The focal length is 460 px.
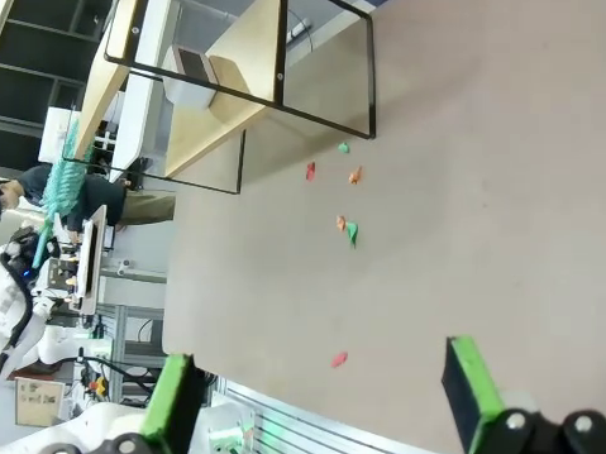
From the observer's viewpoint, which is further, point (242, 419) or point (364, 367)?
point (242, 419)

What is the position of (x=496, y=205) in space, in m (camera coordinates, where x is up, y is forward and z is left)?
(0.022, 0.440, -0.197)

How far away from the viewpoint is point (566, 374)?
33.9 centimetres

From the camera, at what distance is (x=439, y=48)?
537 millimetres

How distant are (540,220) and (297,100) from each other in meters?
0.558

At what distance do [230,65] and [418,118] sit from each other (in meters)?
0.272

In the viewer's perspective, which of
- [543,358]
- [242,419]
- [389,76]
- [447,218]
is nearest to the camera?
[543,358]

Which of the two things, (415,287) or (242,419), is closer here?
(415,287)

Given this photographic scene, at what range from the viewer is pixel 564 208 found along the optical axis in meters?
0.370

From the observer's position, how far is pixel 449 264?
0.482 meters

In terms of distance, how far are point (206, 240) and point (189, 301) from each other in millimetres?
176

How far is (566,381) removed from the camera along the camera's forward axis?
0.338 m

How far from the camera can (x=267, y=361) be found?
2.571ft

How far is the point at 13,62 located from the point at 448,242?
4440 mm

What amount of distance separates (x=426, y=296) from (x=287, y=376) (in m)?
0.315

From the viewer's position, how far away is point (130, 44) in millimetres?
431

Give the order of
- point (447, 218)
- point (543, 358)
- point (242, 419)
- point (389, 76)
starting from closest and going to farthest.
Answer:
point (543, 358) < point (447, 218) < point (389, 76) < point (242, 419)

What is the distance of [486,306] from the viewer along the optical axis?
0.432 metres

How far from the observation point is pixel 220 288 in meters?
1.020

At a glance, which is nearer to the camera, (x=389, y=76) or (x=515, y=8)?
(x=515, y=8)

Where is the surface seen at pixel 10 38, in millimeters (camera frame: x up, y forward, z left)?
(1806, 3462, 2716)

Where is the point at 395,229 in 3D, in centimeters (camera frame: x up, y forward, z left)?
(-0.3, 56.8, -11.6)

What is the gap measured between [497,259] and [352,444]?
428mm
